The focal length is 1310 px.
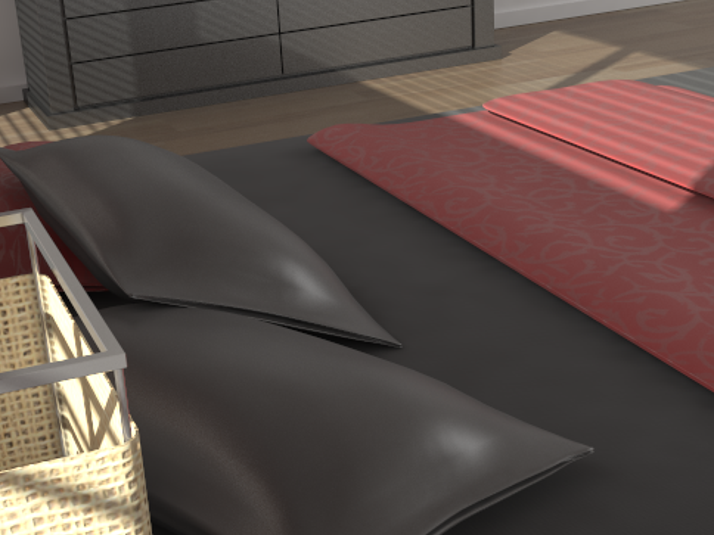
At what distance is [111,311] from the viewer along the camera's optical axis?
159 centimetres

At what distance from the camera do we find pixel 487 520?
4.47ft

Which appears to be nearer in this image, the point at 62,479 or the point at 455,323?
the point at 62,479

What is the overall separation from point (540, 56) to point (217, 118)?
1.33m

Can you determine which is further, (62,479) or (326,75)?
(326,75)

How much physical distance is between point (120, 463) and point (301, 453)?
2.82ft

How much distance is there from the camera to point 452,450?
1334 mm

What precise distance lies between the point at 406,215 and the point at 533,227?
0.30 m

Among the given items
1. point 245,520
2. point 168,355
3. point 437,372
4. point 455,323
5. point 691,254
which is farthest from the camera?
point 691,254

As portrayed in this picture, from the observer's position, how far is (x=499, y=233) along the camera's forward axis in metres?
2.10

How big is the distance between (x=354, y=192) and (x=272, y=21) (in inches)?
91.8

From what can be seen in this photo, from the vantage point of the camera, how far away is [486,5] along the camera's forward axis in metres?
4.99

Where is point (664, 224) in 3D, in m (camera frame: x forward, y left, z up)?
(2.12, -0.48, 0.07)

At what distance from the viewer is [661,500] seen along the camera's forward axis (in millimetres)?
1385

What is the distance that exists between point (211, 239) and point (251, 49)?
3078mm

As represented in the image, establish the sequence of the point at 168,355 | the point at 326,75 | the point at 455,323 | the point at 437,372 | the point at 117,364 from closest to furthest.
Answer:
the point at 117,364 < the point at 168,355 < the point at 437,372 < the point at 455,323 < the point at 326,75

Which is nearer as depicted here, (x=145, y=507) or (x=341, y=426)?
(x=145, y=507)

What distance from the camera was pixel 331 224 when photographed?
231 cm

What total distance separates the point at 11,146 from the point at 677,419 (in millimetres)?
1356

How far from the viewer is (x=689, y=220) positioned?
7.01ft

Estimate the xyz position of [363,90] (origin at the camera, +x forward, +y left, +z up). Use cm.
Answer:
(471, -2, 63)

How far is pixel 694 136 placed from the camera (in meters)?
2.52

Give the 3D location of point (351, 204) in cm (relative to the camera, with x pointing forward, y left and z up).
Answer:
(242, 1, 12)
